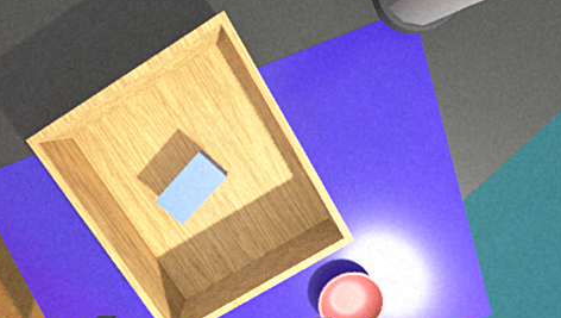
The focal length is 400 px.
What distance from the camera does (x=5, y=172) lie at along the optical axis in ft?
1.385

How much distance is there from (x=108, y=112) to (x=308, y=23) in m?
0.230

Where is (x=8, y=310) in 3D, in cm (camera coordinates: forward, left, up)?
(71.0, 53.1, -29.4)

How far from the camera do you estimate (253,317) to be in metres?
0.468

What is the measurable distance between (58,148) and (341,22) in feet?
1.036

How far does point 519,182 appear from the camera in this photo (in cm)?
124.8

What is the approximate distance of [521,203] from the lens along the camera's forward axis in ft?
4.122

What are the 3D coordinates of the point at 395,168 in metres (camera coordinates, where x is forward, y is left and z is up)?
(0.461, -0.128, -0.013)

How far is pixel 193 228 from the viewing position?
0.445 meters

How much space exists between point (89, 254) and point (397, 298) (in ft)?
1.225

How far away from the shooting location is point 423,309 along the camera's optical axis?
1.593ft

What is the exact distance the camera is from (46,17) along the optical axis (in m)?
0.410

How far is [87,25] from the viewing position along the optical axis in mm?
415
